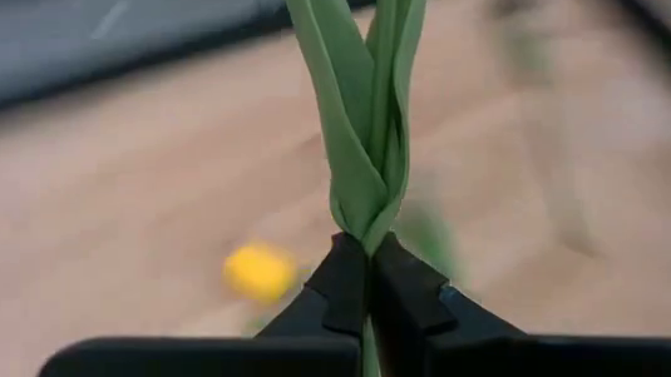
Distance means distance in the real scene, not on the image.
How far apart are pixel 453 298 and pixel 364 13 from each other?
424 millimetres

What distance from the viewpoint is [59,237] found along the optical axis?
28.7 cm

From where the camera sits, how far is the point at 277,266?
287 mm

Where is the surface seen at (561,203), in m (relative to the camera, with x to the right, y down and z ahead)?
(0.224, 0.015, 0.408)

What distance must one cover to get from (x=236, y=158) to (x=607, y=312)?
1.177ft

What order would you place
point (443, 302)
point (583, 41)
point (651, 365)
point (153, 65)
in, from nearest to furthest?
point (651, 365) → point (443, 302) → point (153, 65) → point (583, 41)

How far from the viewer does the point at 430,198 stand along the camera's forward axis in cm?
37.4

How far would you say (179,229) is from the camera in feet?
1.015

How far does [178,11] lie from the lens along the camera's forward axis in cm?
39.0

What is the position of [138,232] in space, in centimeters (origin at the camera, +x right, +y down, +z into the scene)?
(-14.9, 3.3, 30.2)

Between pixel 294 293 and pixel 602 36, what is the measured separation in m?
0.522

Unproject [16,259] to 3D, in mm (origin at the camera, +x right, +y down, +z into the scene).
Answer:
(-223, 50, 275)

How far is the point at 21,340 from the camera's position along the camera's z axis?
25.8 centimetres

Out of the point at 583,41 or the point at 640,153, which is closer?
the point at 640,153

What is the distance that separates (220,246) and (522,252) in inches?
10.53

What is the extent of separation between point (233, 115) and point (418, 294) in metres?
0.317

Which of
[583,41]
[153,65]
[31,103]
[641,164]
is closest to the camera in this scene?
[31,103]

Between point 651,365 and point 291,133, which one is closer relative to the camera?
point 651,365

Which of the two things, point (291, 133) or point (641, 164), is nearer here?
point (291, 133)

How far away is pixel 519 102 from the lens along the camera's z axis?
451 mm

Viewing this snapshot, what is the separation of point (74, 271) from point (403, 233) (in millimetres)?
254

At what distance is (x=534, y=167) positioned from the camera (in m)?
0.418

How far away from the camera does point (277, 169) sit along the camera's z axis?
0.349 m
